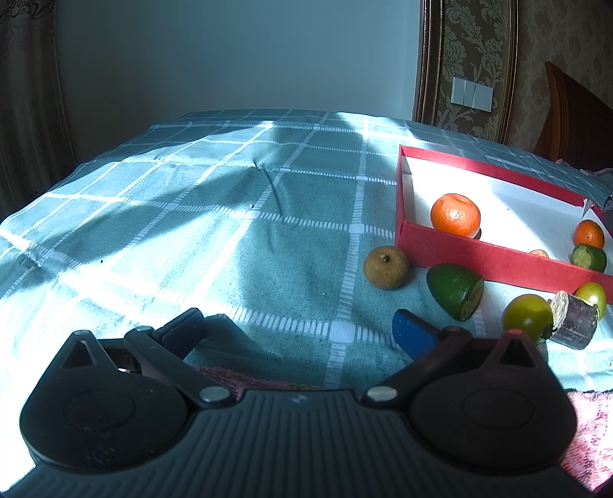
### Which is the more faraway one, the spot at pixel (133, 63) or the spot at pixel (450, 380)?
the spot at pixel (133, 63)

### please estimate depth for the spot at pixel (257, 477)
36 mm

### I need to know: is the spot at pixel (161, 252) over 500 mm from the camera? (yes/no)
no

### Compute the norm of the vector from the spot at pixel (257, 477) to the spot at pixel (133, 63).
1056 mm

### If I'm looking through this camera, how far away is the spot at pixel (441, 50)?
634 mm

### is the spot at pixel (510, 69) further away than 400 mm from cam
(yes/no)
yes

